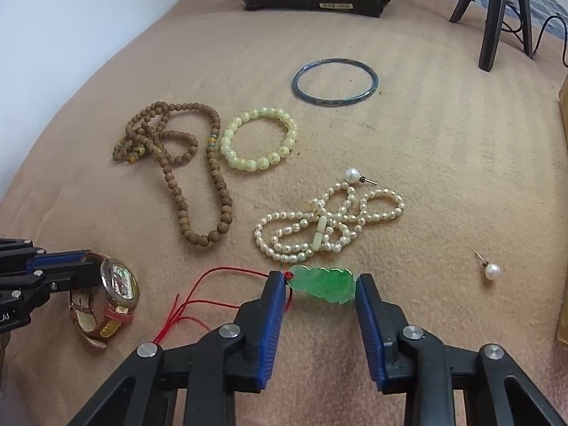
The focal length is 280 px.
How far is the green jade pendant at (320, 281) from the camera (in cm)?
13.1
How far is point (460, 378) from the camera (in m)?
0.063
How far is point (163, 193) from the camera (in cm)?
17.3
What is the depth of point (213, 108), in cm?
21.5
